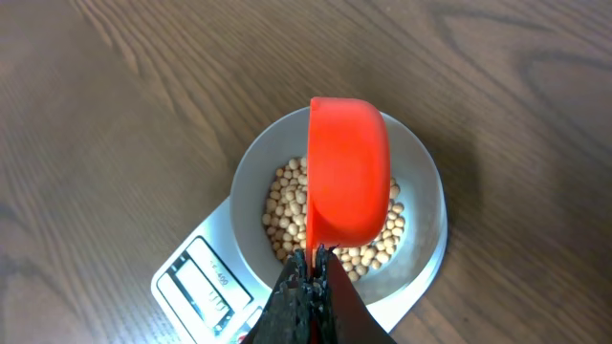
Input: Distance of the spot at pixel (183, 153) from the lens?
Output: 29.9 centimeters
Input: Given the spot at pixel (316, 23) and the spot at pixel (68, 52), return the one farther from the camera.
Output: the spot at pixel (68, 52)
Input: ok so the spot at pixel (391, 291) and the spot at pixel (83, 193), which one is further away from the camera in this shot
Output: the spot at pixel (83, 193)
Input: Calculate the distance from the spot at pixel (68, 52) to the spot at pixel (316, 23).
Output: 30.3 centimeters
